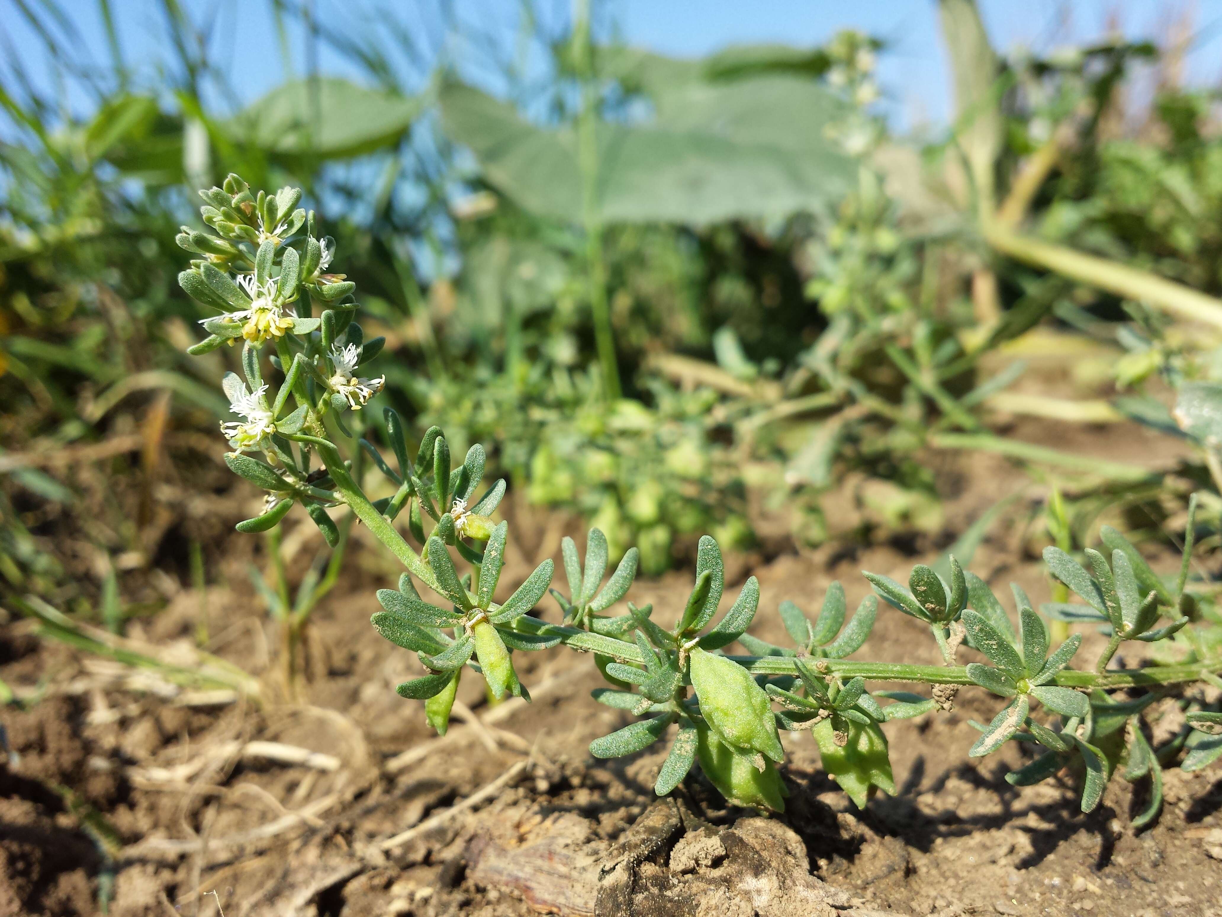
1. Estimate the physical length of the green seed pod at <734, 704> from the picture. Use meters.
0.014 m
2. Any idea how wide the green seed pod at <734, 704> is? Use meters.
0.006 m
